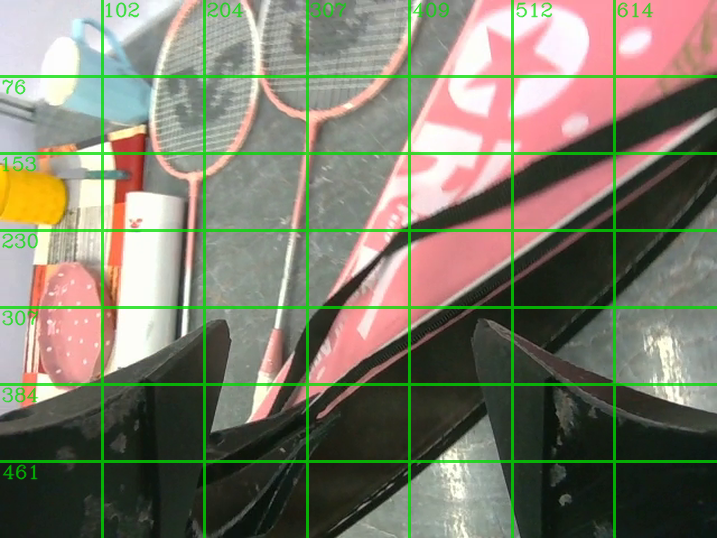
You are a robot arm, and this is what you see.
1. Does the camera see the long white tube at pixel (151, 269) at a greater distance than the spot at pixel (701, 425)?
Yes.
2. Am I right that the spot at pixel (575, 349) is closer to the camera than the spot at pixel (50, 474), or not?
No.
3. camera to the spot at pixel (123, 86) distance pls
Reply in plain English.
The spot at pixel (123, 86) is at a depth of 55.6 cm.
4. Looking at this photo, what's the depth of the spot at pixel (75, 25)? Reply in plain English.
The z-distance from the camera to the spot at pixel (75, 25) is 53.0 cm.
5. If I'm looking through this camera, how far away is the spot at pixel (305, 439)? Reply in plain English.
Along the camera's viewing axis, the spot at pixel (305, 439) is 24.7 cm out.
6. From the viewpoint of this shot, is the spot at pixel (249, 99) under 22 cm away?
No.
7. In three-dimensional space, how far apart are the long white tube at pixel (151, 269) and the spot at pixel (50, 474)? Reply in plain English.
The spot at pixel (50, 474) lies at a distance from the long white tube at pixel (151, 269) of about 48.9 cm.
